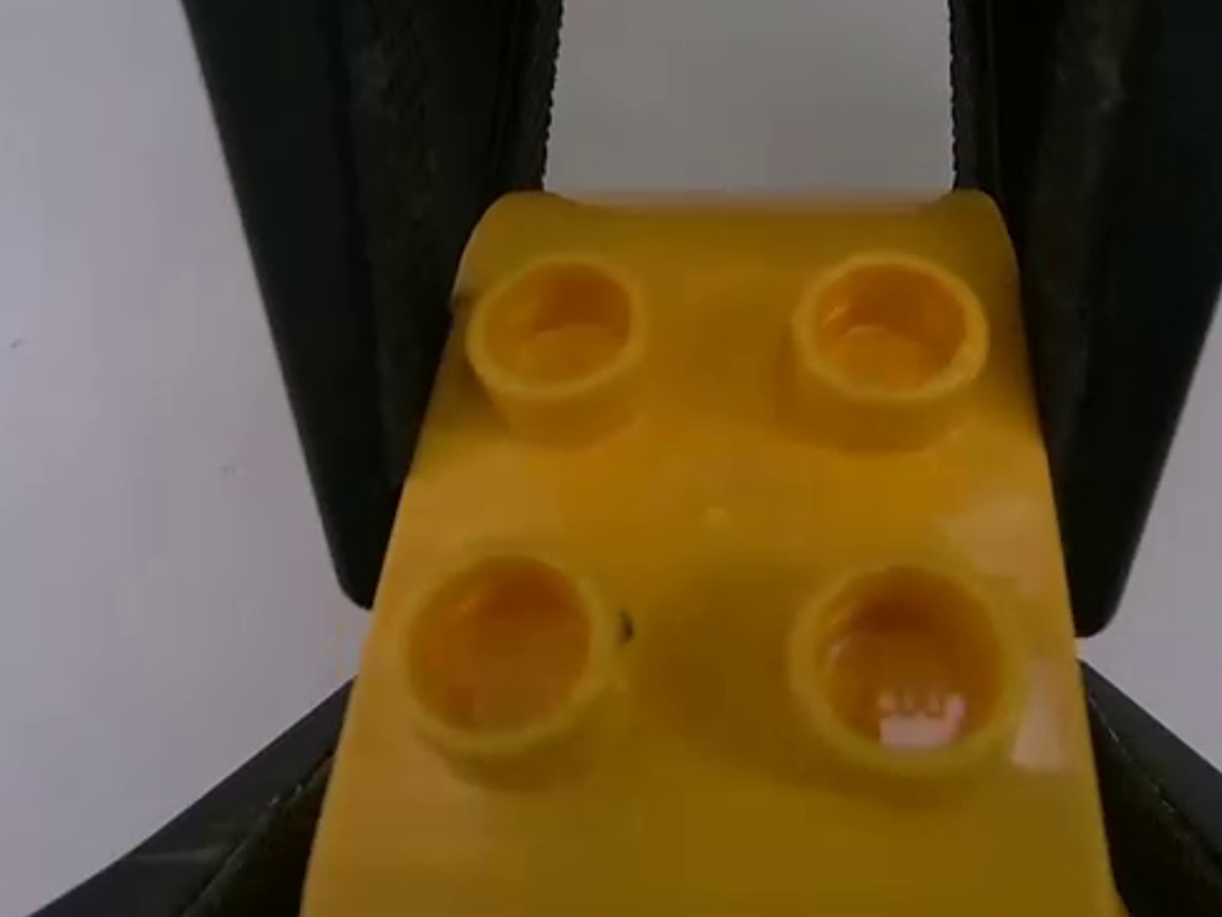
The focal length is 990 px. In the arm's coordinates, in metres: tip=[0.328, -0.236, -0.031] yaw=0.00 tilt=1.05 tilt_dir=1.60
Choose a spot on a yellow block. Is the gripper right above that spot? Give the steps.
Yellow block: at (724, 510)
Where the gripper would land: (712, 721)
Offset right in the picture ≈ 0.004 m
Offset up in the picture ≈ -0.002 m
Picture right, in the arm's axes = (cos(yaw), sin(yaw)) = (cos(0.00), sin(0.00)) = (1.000, 0.000)
Picture up, in the arm's axes = (-sin(yaw), cos(yaw)) = (0.000, 1.000)
Move = offset right × picture right + offset up × picture up = 0.004 × (1.000, 0.000) + (-0.002) × (0.000, 1.000) = (0.004, -0.002) m
Target = tip + move = (0.328, -0.236) + (0.004, -0.002) = (0.332, -0.238) m
Length of the move = √(0.004² + (-0.002)²) = 0.004 m
Lined up (within 0.02 m)? 0.004 < 0.02, so yes
